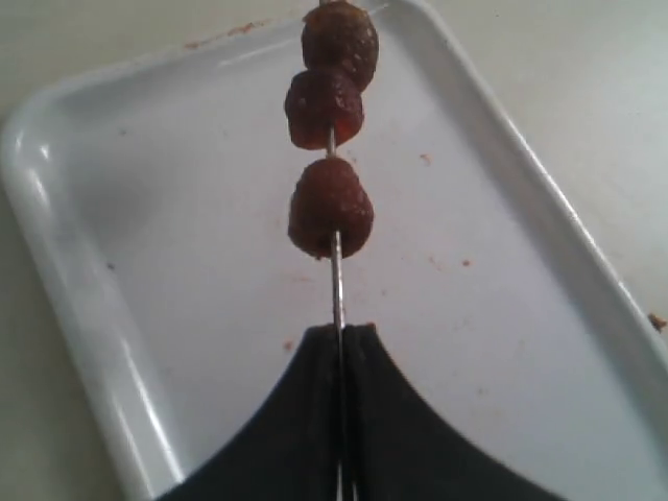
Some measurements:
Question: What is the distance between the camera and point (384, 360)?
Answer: 4 inches

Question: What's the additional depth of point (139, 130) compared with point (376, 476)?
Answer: 6 inches

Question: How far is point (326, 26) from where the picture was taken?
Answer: 5 inches

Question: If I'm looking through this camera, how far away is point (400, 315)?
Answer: 8 inches

